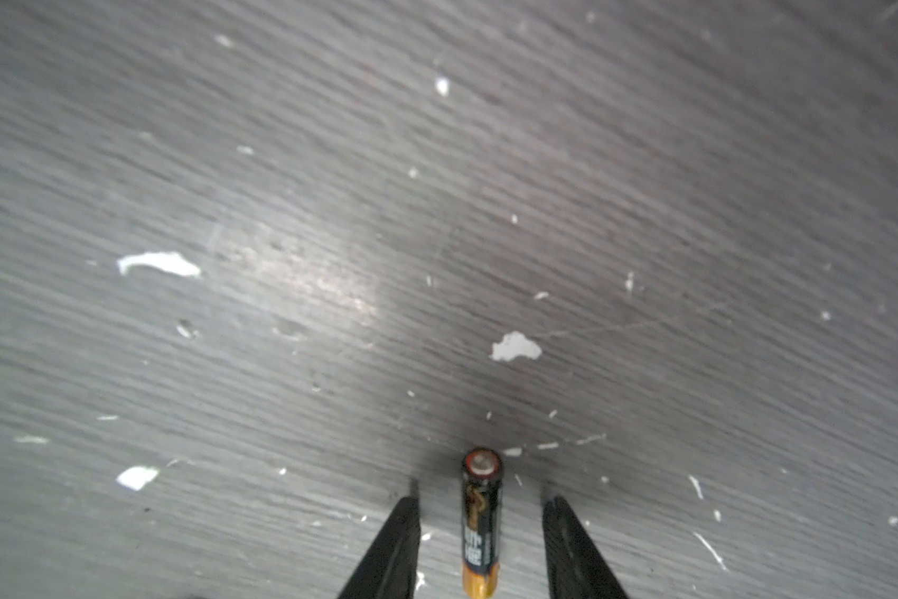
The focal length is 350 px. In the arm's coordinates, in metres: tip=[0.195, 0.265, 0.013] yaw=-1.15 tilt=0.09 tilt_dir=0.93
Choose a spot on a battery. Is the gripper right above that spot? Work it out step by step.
Battery: pixel (480, 465)
Going straight down, the gripper lands at: (479, 515)
Gap right in the image ≈ 0.001 m
Gap up in the image ≈ 0.016 m
Image right, in the arm's axes = (cos(yaw), sin(yaw)) = (cos(-1.15), sin(-1.15)) = (0.408, -0.913)
Image up, in the arm's axes = (-sin(yaw), cos(yaw)) = (0.913, 0.408)
Move = gap right × image right + gap up × image up = 0.001 × (0.408, -0.913) + 0.016 × (0.913, 0.408) = (0.015, 0.006) m
Target = tip + move = (0.195, 0.265) + (0.015, 0.006) = (0.210, 0.271) m
Length of the move = √(0.015² + 0.006²) = 0.016 m
Lined up (within 0.02 m)? 0.016 < 0.02, so yes
